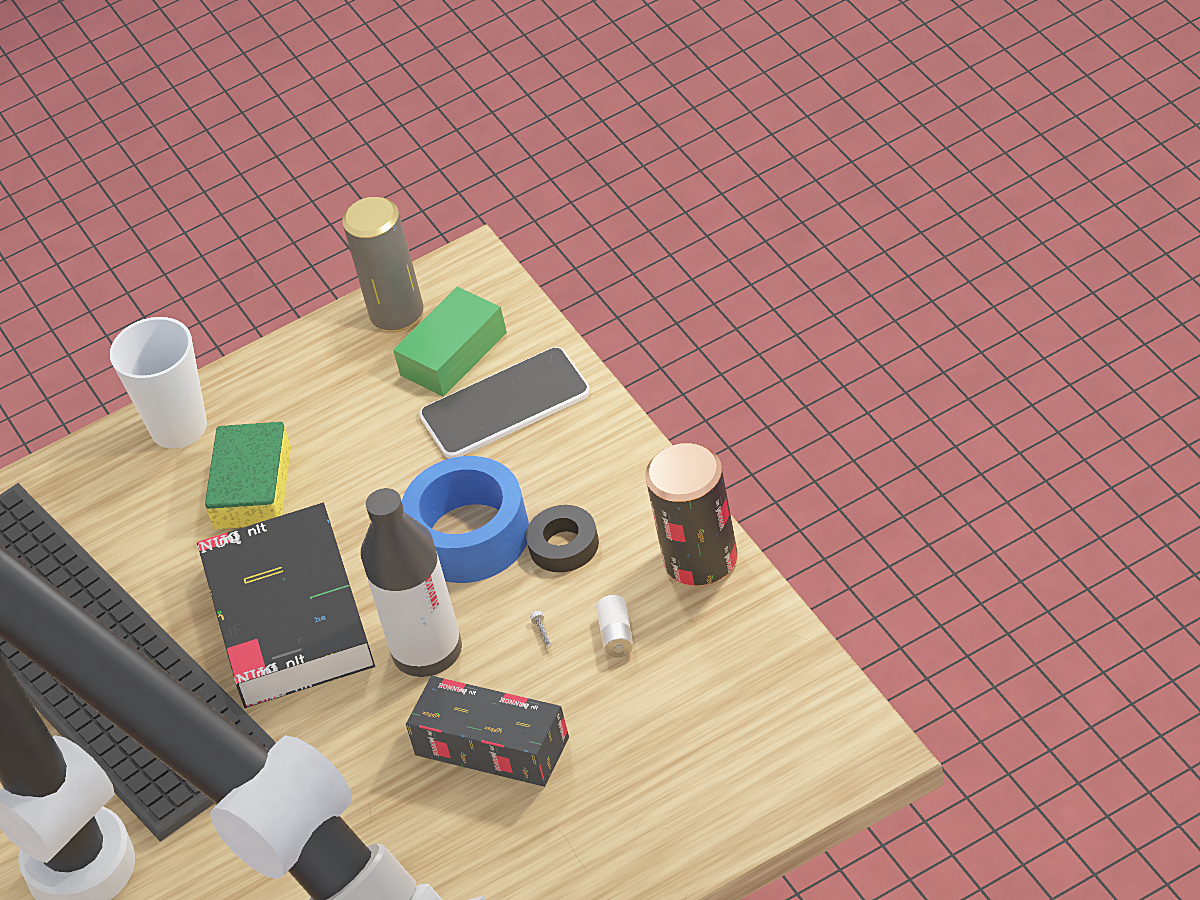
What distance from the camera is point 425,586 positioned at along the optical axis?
3.001 metres

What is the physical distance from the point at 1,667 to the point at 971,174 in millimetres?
1844

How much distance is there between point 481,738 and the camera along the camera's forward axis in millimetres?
2966

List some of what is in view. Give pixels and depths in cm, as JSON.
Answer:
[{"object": "can", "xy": [383, 263], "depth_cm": 329.7}, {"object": "battery", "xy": [614, 626], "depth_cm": 305.1}]

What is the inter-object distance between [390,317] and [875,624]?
797 mm

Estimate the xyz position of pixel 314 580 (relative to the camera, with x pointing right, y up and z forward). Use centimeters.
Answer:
(-25.2, -11.5, 312.6)

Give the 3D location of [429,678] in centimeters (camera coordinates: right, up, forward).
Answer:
(-14.8, -19.8, 307.7)

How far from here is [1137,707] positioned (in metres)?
3.756

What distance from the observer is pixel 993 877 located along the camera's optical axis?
3.639 meters

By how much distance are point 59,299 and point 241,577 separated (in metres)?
1.366

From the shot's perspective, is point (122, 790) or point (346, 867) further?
point (122, 790)

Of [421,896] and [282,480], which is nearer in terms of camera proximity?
[421,896]

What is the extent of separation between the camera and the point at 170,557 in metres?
3.218

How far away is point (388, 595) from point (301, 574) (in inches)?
6.22

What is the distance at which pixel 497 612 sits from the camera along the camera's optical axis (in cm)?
311.6

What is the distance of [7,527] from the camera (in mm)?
3251

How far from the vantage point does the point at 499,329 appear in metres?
3.332

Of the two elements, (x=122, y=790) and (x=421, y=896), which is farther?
(x=122, y=790)
